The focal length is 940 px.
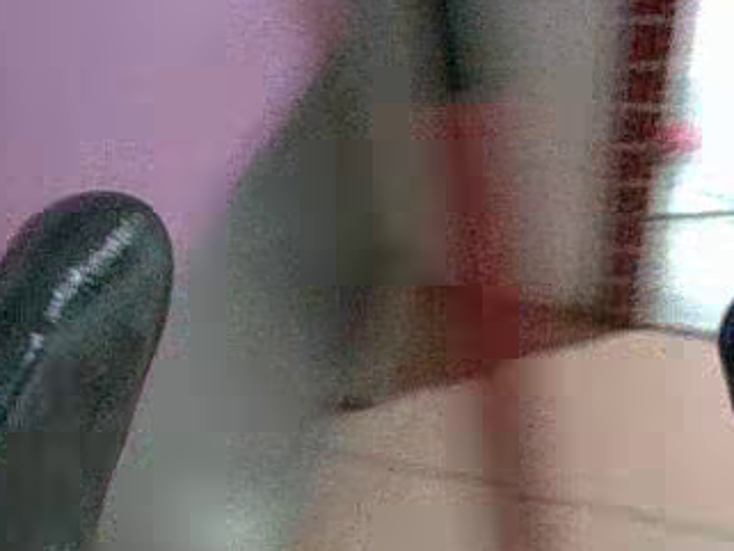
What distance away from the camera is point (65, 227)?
0.088m

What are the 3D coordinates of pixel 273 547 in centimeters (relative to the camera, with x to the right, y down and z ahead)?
(-9.7, 28.2, 97.9)

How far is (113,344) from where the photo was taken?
3.36 inches

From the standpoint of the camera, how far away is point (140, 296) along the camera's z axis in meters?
0.093

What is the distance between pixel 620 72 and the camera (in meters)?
0.963

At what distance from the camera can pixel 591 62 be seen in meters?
0.974

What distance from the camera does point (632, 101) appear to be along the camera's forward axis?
3.226ft

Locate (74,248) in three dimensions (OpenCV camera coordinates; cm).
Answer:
(-2.6, -0.3, 8.4)

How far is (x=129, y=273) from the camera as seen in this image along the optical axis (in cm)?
9.0

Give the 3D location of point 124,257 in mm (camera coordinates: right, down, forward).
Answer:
(-23, -2, 89)

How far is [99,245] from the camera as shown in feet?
0.281

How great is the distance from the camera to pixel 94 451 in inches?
3.28
